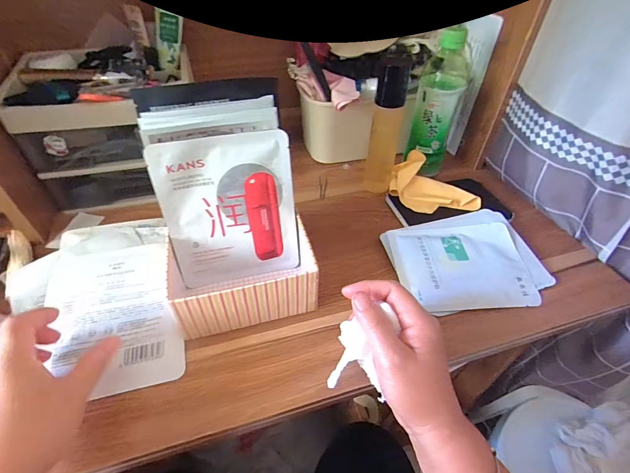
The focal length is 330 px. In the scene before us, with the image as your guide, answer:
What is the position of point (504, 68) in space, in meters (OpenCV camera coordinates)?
(0.272, -0.241, 0.473)

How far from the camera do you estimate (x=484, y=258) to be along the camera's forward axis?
0.408 m

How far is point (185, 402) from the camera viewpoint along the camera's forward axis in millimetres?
295

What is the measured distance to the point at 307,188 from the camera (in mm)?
529

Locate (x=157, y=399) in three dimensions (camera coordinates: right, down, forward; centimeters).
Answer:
(-14.1, 14.6, 29.5)

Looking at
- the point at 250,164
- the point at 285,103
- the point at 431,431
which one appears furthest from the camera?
the point at 285,103

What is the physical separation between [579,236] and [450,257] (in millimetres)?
198

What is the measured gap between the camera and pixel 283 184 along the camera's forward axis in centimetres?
35.2

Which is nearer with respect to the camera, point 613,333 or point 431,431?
point 431,431

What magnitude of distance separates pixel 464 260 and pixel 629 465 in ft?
1.490

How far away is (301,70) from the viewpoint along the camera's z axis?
474 mm

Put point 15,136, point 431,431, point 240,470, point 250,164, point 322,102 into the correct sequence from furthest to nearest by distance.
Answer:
point 240,470 → point 322,102 → point 15,136 → point 250,164 → point 431,431

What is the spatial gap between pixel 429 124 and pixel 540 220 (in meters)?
0.210

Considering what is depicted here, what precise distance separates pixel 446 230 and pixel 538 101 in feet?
0.667

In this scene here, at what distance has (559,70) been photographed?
0.396m

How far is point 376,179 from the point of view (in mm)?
519

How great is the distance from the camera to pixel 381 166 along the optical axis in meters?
0.511

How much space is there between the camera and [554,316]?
364 mm

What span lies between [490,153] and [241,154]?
16.55 inches

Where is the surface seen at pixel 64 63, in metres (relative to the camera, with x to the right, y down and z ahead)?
(-0.334, -0.230, 0.439)

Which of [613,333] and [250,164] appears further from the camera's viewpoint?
[613,333]

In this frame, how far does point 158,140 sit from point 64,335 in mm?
210

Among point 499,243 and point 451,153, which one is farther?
point 451,153
